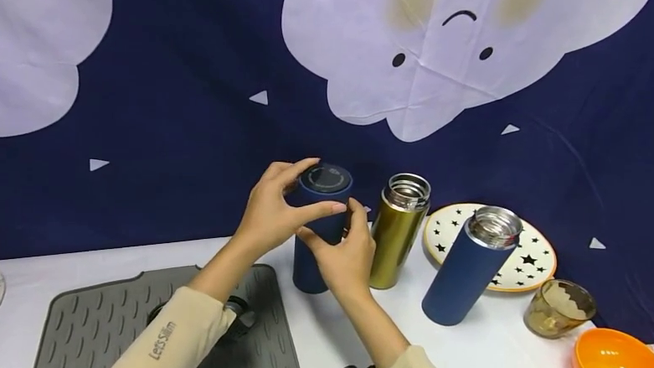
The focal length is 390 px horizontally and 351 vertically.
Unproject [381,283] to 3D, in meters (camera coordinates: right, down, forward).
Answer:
(0.085, 0.174, 0.610)

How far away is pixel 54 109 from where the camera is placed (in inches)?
17.21

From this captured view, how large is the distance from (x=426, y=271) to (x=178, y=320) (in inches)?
16.74

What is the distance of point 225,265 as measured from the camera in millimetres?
380

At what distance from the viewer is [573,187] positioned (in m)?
0.64

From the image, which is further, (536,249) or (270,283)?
(536,249)

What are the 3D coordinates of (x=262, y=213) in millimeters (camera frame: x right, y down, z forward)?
(-70, 35, 420)

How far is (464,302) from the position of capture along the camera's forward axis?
531 millimetres

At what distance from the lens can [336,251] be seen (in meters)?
0.46

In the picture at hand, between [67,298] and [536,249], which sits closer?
[67,298]

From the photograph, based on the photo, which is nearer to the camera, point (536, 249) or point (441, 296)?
point (441, 296)

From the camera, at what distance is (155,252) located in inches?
24.23

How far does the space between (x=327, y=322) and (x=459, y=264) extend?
8.24 inches

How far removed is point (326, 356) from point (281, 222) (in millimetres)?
234

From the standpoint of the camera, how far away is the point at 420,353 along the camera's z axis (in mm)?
390

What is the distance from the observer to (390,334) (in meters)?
0.41

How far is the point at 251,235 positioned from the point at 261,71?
8.42 inches

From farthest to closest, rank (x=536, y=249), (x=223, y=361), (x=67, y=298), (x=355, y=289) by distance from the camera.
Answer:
(x=536, y=249) > (x=67, y=298) > (x=223, y=361) > (x=355, y=289)

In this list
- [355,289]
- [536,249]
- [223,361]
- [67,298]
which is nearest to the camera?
[355,289]

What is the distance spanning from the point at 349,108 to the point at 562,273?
47.5 centimetres

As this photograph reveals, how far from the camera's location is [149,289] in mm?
554

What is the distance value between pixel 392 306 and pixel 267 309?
0.19m

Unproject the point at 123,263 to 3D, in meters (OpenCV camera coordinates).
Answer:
(-0.318, 0.137, 0.596)
